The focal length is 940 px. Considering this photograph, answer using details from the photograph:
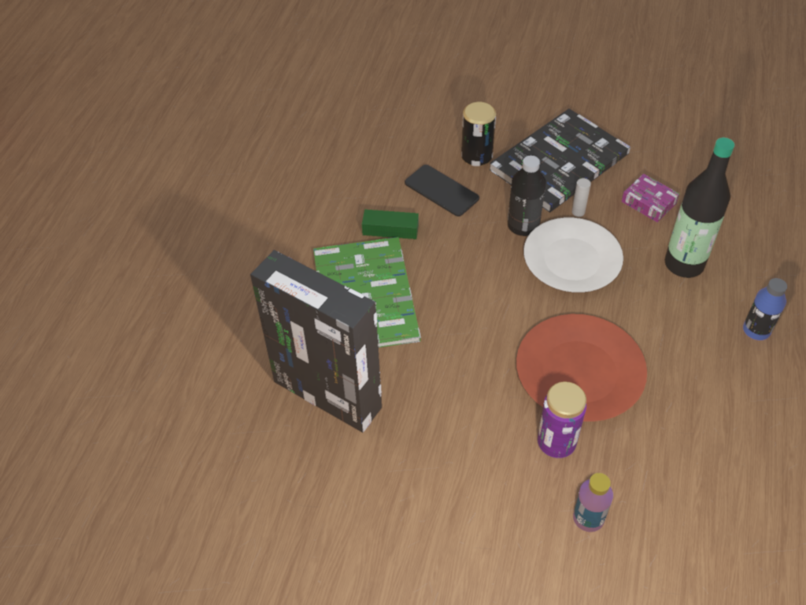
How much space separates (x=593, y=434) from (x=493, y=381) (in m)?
0.191

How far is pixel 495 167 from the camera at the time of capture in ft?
6.322

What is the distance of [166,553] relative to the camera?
1440 mm

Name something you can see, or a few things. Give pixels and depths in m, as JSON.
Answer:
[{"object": "block", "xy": [390, 224], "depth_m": 1.810}, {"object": "box", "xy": [650, 198], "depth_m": 1.849}]

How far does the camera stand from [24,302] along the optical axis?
1.747m

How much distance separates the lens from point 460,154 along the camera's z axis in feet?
6.483

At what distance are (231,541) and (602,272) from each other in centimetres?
82.7

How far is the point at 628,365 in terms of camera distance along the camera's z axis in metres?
1.627

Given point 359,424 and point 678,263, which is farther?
point 678,263

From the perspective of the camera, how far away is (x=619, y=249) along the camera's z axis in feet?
5.844

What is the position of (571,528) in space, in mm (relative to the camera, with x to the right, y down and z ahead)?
(262, 350, 1456)

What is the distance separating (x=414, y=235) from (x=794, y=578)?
2.907 ft

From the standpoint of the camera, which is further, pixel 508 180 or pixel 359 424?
pixel 508 180

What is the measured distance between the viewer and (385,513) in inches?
58.11

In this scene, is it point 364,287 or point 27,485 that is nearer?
point 27,485

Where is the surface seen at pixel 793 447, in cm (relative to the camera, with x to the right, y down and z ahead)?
(63.9, 23.6, 153.7)

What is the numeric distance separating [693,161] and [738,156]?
9.9cm

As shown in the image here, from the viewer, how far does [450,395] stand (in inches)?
63.30
